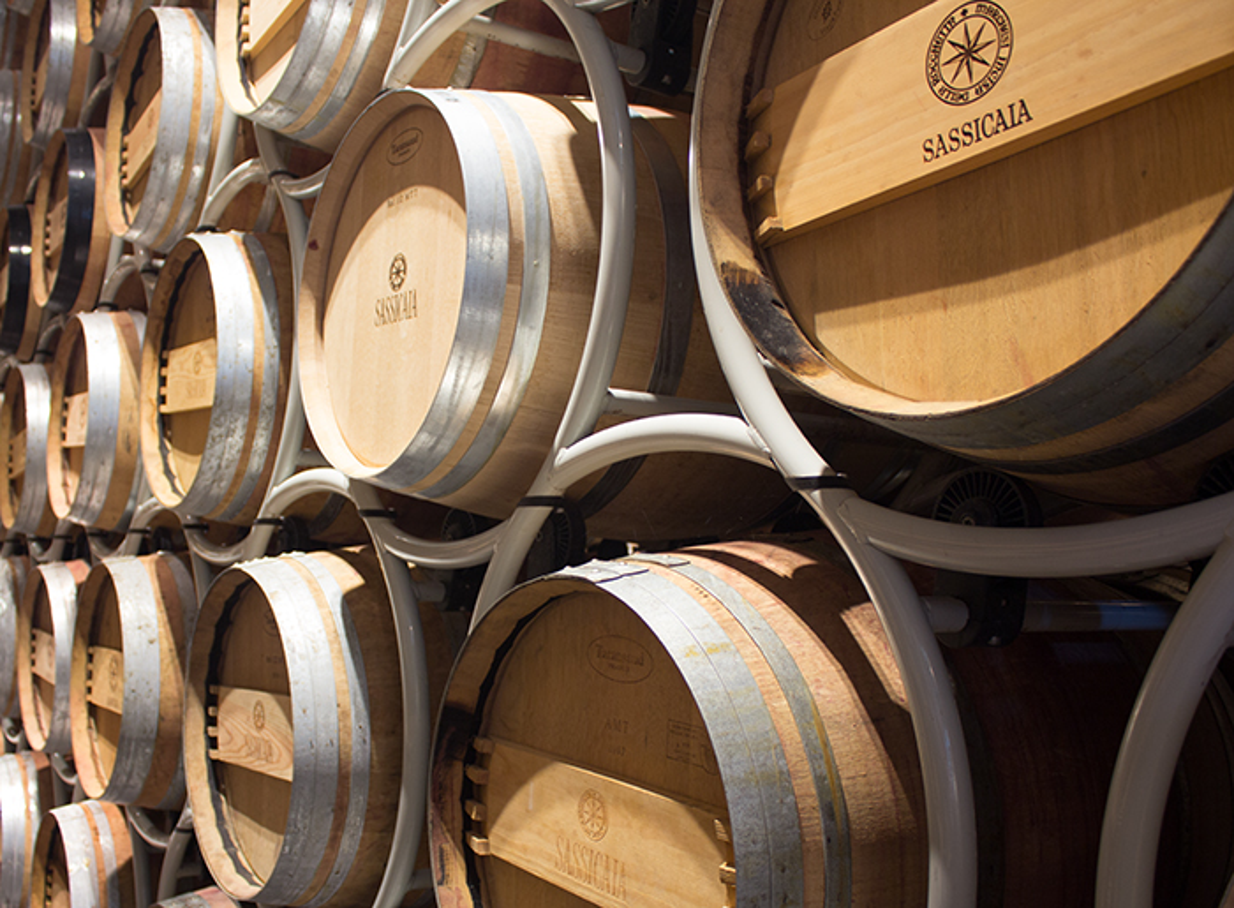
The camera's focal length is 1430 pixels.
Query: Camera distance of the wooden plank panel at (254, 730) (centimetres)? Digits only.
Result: 259
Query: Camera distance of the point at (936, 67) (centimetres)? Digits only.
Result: 153
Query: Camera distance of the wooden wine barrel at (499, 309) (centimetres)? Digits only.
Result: 200
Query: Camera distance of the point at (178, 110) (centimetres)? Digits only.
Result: 342
